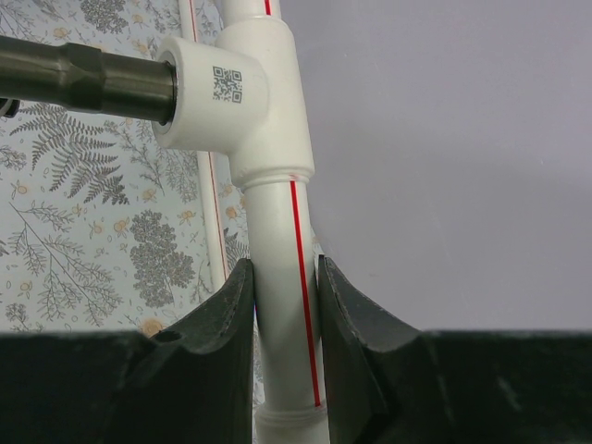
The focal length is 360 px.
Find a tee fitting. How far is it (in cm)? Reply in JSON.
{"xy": [231, 92], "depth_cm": 12.1}
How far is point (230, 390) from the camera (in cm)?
7.0
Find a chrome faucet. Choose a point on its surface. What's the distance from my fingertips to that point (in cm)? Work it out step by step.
Where the fingertips would meet: at (289, 266), depth ≈ 14.9 cm
Chrome faucet: at (83, 80), depth ≈ 10.4 cm
Ahead = object depth − fingertip depth = 10.4 − 14.9 = -4.5 cm
Right of the fingertips ≈ -5.9 cm
Down from the fingertips ≈ -5.9 cm
Total distance = √(ahead² + right² + down²) = √((-4.5)² + (-5.9)² + (-5.9)²) = 9.5 cm
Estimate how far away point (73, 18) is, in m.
0.467
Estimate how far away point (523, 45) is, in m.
0.408
